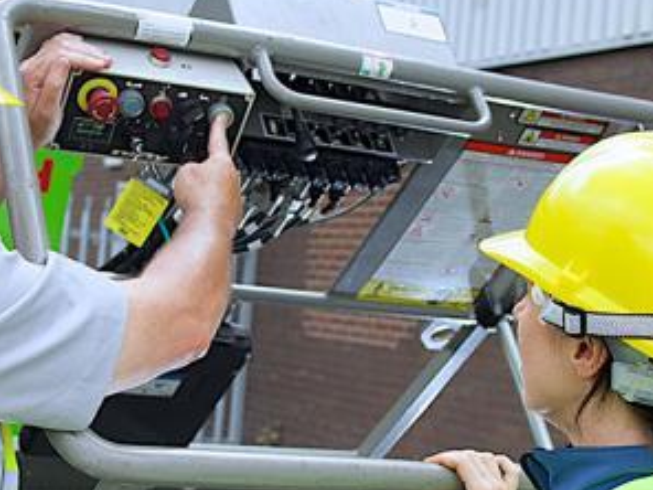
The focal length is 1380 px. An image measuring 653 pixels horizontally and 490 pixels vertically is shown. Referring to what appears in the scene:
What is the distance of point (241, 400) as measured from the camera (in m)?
11.2

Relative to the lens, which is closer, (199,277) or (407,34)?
(199,277)

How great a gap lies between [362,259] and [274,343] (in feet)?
26.0

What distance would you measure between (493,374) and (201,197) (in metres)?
6.39

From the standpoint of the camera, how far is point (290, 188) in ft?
9.38

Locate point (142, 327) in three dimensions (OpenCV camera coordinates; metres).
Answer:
(-0.25, 0.11, 1.90)

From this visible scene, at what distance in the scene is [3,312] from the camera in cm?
178

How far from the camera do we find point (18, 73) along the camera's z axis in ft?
7.14

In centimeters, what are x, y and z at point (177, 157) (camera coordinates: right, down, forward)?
(-26, -15, 247)

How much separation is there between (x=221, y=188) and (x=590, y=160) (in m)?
0.71

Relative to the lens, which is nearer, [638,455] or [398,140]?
[638,455]

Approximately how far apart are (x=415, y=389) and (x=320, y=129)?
2.45 feet

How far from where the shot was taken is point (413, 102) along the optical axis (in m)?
2.79

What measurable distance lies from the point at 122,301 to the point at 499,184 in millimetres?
1379

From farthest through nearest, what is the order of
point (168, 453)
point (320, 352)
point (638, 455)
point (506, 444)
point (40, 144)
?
point (320, 352) > point (506, 444) > point (40, 144) > point (168, 453) > point (638, 455)

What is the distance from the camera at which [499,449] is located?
26.8 ft

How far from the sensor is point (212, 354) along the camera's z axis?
277cm

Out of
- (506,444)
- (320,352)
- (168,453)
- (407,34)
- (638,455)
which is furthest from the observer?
(320,352)

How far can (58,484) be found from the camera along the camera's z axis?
3093mm

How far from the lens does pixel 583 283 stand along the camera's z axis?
1.67 metres

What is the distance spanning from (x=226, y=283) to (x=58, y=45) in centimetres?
57

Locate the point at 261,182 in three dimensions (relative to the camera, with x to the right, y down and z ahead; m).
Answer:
(-0.13, -0.13, 2.85)

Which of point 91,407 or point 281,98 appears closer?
point 91,407
